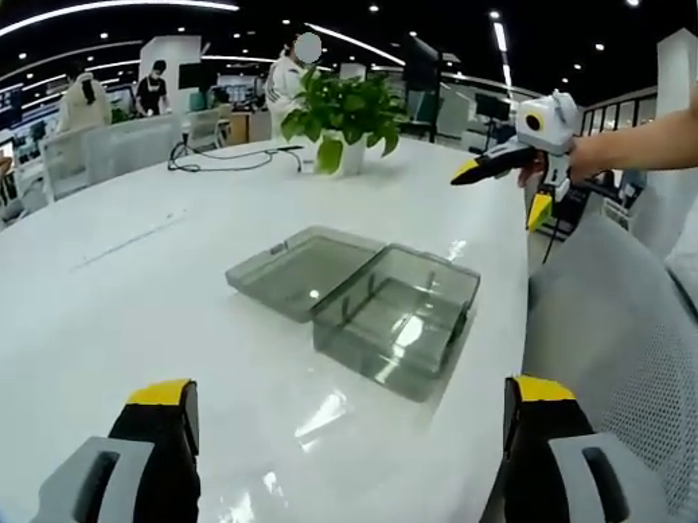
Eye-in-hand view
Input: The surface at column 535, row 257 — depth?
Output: The camera is 2.072 m from the surface at column 535, row 257.
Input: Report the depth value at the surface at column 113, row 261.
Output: 0.323 m.
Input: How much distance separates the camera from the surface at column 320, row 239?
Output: Somewhere near 0.379 m.
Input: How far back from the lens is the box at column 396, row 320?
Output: I'd estimate 0.290 m.
